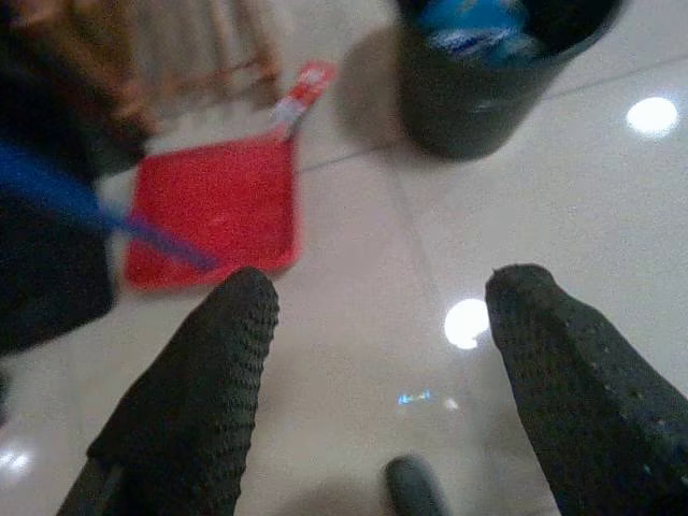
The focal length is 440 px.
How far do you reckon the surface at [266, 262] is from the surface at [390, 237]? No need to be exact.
about 20 cm
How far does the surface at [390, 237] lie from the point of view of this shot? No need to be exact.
about 69 cm
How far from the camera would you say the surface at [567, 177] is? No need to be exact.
about 68 cm
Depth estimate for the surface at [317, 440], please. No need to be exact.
about 63 cm
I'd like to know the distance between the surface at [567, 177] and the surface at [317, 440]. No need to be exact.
about 56 cm
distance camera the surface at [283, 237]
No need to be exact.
about 68 cm
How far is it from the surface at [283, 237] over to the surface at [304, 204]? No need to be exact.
about 7 cm
